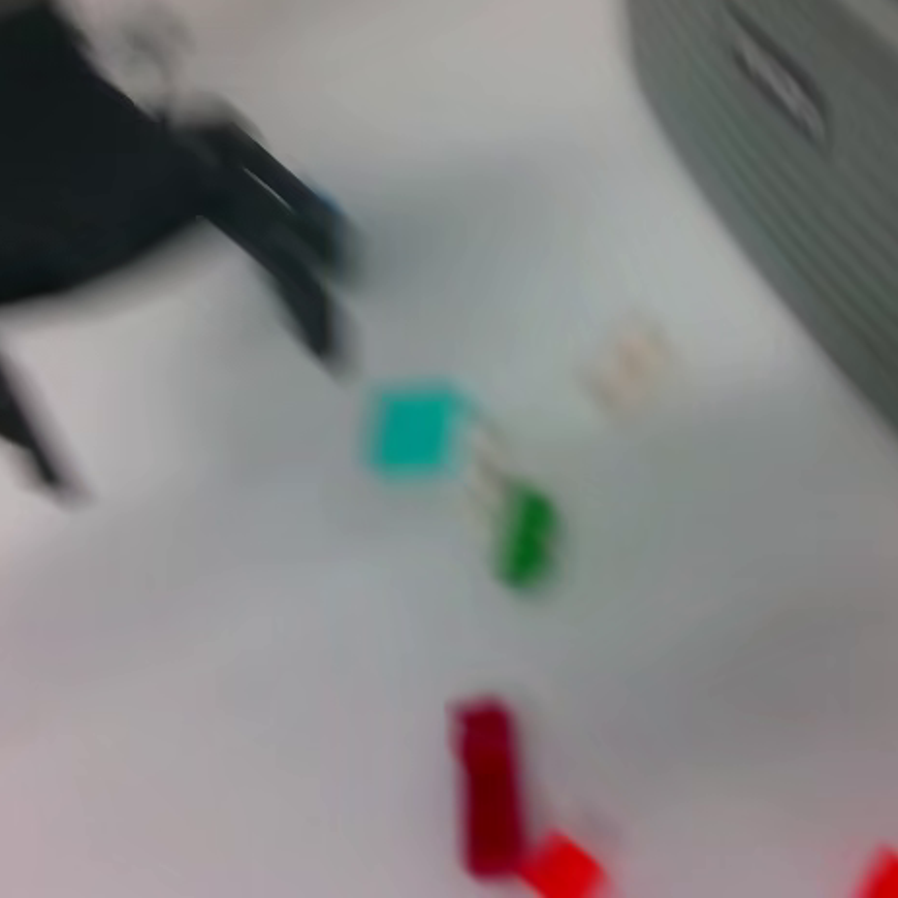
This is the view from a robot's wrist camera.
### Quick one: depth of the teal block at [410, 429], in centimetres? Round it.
40cm

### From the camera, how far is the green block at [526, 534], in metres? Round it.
0.37m

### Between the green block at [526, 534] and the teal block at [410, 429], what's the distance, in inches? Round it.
2in

